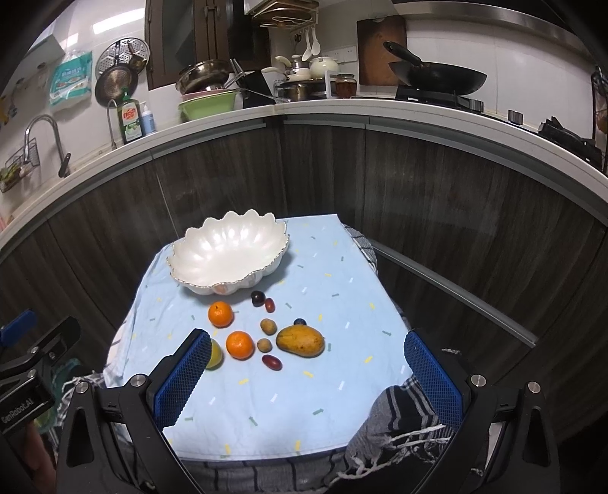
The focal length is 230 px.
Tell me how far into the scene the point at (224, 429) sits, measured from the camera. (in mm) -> 241 mm
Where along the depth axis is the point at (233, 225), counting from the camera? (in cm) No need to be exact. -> 59 cm
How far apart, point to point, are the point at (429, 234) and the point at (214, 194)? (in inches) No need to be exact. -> 25 in
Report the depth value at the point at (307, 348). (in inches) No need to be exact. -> 13 in
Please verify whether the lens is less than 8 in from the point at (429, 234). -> no
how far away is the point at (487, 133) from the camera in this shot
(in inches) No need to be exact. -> 10 in
